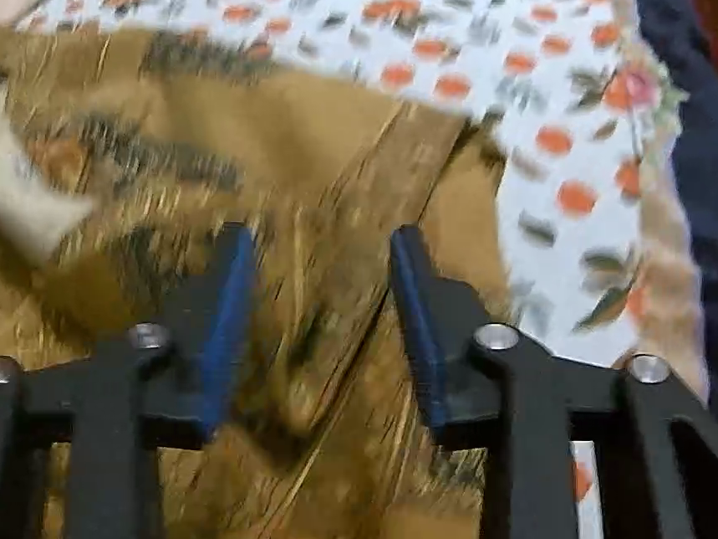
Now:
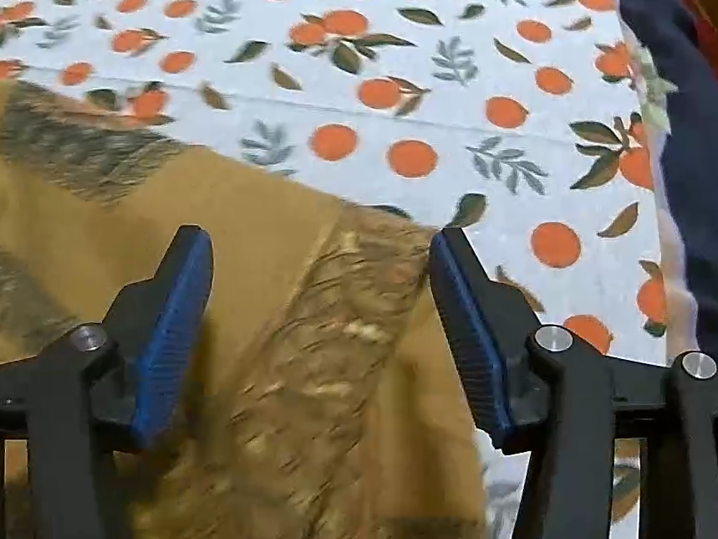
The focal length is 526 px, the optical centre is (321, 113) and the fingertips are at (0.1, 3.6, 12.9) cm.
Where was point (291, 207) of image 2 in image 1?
[373, 97]
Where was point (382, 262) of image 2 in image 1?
[433, 123]
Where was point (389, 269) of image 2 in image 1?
[436, 132]
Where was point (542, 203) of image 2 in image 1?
[545, 117]
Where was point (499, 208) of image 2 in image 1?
[513, 118]
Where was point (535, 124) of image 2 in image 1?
[540, 70]
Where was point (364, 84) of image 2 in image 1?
[417, 44]
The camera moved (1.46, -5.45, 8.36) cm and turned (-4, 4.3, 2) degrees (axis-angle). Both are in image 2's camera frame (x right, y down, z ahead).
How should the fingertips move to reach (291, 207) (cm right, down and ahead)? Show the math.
In image 1: (373, 97)
Lens distortion: small
Without the rotation = (373, 97) rotated by (4, -4.3, -2) degrees = (332, 59)
Shift in y = 59 - 207 = -148 px
Pixels from centre = 59 - 113 = -54 px
Depth = (focal length · move down - pixels from centre · move ahead) / shift = (526 · (-5.45) - (-54) · 8.36) / (-148) = (-2866.7 - (-451.44)) / (-148) = -2415.26 / (-148) = 16.3 cm
Right of the camera = (x - centre x) · depth / focal length = (291 - 321) · 16.3 / 526 = -0.9 cm
Down from the camera = (y - centre y) · depth / focal length = (207 - 113) · 16.3 / 526 = 2.9 cm
From the fingertips = (right, down, depth) - fingertips = (-0.9, 2.9, 16.3) - (0.1, 3.6, 12.9) = (-1.0, -0.7, 3.4) cm
Between the fingers? no
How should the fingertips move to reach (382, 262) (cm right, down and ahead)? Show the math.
In image 1: (433, 123)
Lens distortion: small
Without the rotation = (433, 123) rotated by (4, -4.3, -2) degrees = (392, 83)
Shift in y = 83 - 262 = -179 px
Pixels from centre = 83 - 113 = -30 px
Depth = (focal length · move down - pixels from centre · move ahead) / shift = (526 · (-5.45) - (-30) · 8.36) / (-179) = (-2866.7 - (-250.8)) / (-179) = -2615.9 / (-179) = 14.6 cm
Right of the camera ≈ 1.8 cm
Down from the camera ≈ 4.3 cm
From the fingertips = (right, down, depth) - fingertips = (1.8, 4.3, 14.6) - (0.1, 3.6, 12.9) = (1.7, 0.7, 1.7) cm
Between the fingers? maybe
